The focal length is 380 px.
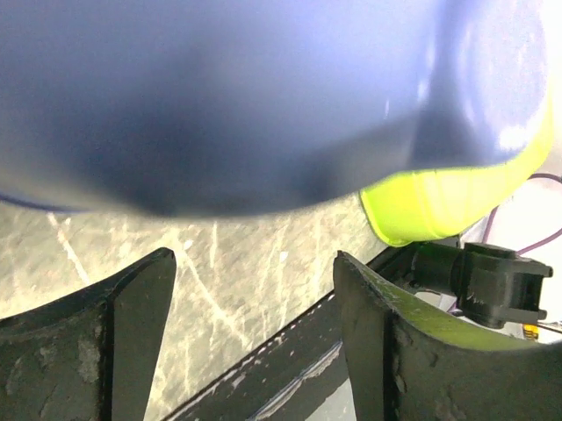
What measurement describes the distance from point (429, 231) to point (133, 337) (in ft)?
1.290

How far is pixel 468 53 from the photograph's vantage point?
7.0 cm

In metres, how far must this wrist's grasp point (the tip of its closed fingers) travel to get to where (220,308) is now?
0.224

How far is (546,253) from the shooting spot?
68.1cm

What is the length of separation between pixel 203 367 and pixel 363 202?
25.4cm

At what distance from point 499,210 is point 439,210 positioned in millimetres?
332

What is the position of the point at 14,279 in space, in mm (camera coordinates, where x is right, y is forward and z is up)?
(-185, 254, -48)

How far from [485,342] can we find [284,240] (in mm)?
331

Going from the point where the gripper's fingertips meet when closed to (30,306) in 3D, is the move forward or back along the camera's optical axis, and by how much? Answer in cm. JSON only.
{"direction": "forward", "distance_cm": 11.2}

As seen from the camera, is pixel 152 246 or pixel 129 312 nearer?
pixel 129 312

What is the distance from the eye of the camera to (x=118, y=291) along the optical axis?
0.095 m

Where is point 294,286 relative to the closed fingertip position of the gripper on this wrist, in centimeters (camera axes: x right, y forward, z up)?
(2.5, 25.9, -6.3)

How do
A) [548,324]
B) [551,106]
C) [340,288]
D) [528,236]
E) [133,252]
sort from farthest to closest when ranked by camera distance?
[528,236]
[551,106]
[548,324]
[133,252]
[340,288]

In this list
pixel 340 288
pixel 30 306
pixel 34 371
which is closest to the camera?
pixel 34 371

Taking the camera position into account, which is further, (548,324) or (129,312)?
(548,324)

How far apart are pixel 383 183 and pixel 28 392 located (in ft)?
1.321

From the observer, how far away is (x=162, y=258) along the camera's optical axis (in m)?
0.129

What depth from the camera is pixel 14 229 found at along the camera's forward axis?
0.251m

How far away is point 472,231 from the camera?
619 millimetres

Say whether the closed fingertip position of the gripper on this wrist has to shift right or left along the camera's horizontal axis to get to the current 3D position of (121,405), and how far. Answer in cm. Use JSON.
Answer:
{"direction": "left", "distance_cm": 2.9}

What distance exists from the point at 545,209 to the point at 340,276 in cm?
66.6

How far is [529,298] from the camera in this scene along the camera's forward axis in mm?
407

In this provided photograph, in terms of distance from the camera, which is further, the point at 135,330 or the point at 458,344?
the point at 135,330

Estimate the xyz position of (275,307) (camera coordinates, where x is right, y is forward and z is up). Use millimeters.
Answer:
(-6, 395, -101)

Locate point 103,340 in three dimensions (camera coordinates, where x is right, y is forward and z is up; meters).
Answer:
(-0.040, 0.083, -0.029)

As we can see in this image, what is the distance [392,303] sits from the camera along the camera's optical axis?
9.2 centimetres

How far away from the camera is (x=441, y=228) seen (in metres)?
0.429
